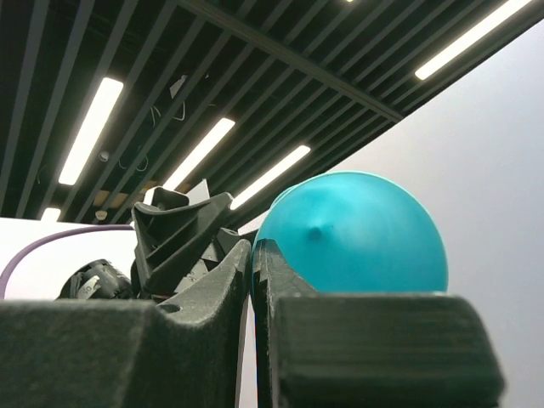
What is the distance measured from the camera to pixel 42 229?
0.796 metres

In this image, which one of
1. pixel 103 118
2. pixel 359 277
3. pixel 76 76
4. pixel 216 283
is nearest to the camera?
pixel 216 283

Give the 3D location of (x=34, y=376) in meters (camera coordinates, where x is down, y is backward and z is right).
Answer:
(0.015, -0.029, -0.021)

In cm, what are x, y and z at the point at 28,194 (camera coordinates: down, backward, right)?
(-10.5, -267.1, -197.2)

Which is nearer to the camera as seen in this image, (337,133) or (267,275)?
(267,275)

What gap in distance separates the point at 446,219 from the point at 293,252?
561 millimetres

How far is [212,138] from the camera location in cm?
240.0

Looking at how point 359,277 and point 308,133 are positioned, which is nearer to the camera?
point 359,277

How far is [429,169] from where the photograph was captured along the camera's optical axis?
65.9 centimetres

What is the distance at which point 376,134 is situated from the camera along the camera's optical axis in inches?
108.08

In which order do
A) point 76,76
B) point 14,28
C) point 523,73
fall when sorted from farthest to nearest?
point 76,76 > point 14,28 > point 523,73

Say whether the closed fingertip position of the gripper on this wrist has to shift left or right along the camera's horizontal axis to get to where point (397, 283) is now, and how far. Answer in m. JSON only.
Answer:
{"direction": "right", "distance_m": 0.065}

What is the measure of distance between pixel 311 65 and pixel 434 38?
0.776 meters

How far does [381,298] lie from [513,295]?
0.630 metres

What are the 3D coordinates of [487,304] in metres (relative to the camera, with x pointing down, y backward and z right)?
(0.162, -0.551, 0.358)

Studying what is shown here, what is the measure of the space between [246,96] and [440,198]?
179.0cm

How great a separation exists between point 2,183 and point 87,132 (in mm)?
920

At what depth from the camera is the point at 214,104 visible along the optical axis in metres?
2.231

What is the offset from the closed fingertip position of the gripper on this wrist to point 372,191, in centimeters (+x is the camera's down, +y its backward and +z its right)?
(-2.4, -0.6, 5.5)

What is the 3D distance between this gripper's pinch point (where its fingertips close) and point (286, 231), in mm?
16

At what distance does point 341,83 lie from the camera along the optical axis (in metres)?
2.087

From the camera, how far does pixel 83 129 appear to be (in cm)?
212.5

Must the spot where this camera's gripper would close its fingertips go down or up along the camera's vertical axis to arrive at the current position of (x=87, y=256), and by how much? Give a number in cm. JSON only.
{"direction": "down", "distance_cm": 10.3}

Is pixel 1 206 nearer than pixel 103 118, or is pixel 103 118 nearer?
pixel 103 118

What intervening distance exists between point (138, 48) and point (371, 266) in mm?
1921

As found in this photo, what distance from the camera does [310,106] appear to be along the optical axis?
2394 millimetres

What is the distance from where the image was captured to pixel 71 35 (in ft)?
5.096
